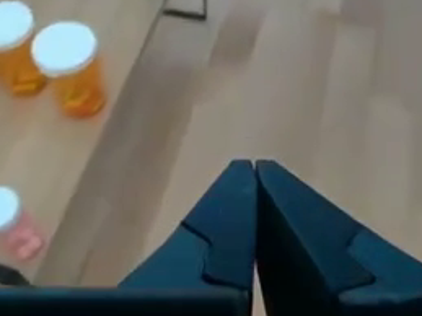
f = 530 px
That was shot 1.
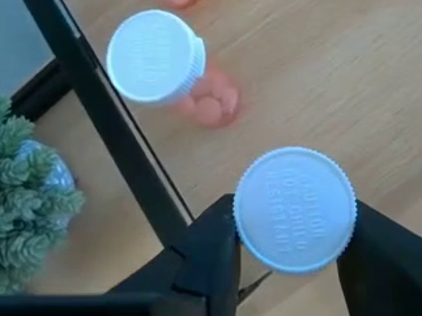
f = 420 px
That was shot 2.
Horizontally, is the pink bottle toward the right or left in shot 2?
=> right
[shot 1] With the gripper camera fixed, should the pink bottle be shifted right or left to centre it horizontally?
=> right
